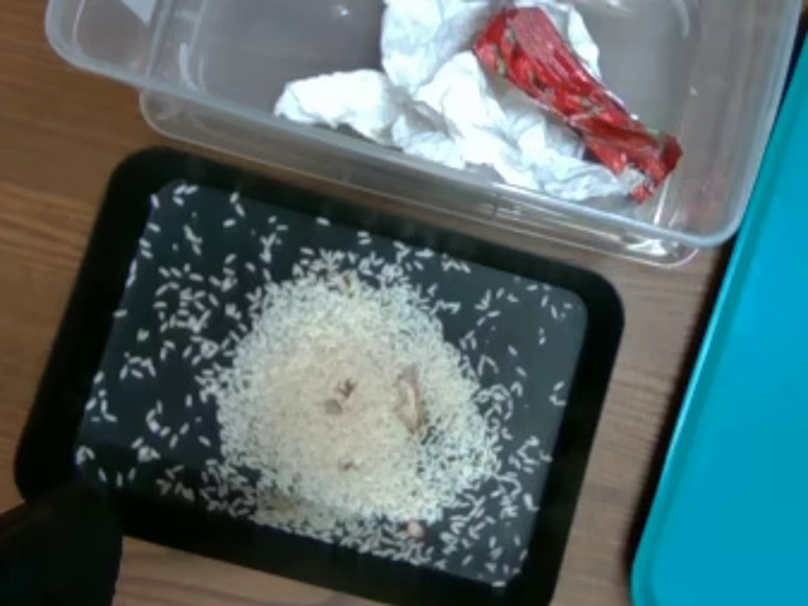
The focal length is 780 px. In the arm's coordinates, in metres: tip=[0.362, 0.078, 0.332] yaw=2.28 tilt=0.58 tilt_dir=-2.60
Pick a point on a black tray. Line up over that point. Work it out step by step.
Black tray: pixel (430, 590)
Where the gripper would land: (424, 375)
Offset right in the image ≈ 0.005 m
Offset up in the image ≈ -0.114 m
Image right, in the arm's axes = (cos(yaw), sin(yaw)) = (cos(2.28), sin(2.28)) = (-0.651, 0.759)
Image up, in the arm's axes = (-sin(yaw), cos(yaw)) = (-0.759, -0.651)
Move = offset right * image right + offset up * image up = 0.005 * (-0.651, 0.759) + (-0.114) * (-0.759, -0.651) = (0.083, 0.078) m
New position = tip + move = (0.362, 0.078) + (0.083, 0.078) = (0.445, 0.156) m
Length of the move = sqrt(0.083^2 + 0.078^2) = 0.114 m
Already lined up (within 0.02 m)? 0.114 >= 0.02, so no
